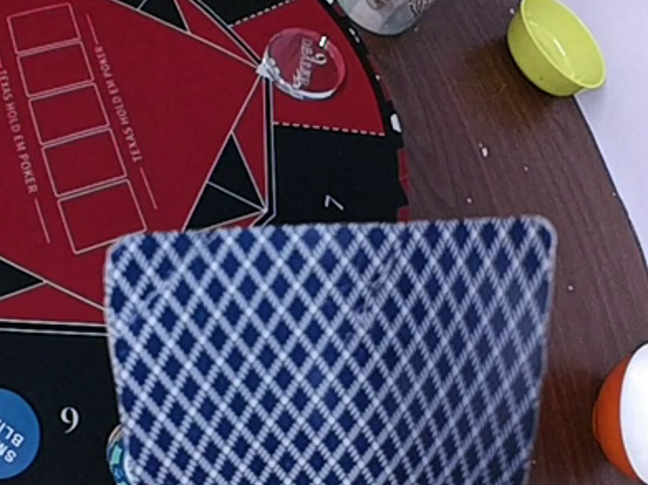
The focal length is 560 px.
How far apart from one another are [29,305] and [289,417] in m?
0.266

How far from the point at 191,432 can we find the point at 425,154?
39.2 cm

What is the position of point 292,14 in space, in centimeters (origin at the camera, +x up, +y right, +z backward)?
(18.2, -2.3, -42.4)

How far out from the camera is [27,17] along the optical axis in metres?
0.333

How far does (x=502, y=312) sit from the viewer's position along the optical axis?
6.2cm

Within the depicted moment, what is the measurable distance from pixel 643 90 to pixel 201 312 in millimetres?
570

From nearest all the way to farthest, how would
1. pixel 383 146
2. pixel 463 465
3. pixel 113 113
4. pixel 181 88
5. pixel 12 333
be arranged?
pixel 463 465
pixel 12 333
pixel 113 113
pixel 181 88
pixel 383 146

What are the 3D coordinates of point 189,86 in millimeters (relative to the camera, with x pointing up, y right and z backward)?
(106, -89, -365)

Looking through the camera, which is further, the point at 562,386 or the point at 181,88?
the point at 562,386

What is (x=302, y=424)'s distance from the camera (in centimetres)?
6.6

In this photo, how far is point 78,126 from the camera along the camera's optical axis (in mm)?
324

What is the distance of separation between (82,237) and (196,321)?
0.886 feet

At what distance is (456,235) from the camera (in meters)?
0.064

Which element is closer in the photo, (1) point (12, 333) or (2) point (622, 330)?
(1) point (12, 333)

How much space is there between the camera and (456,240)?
0.063 m

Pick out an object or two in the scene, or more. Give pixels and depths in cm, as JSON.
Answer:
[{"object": "playing card", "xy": [328, 447], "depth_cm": 6.6}]

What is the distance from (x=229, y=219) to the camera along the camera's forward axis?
13.59 inches

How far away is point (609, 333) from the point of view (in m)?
0.461
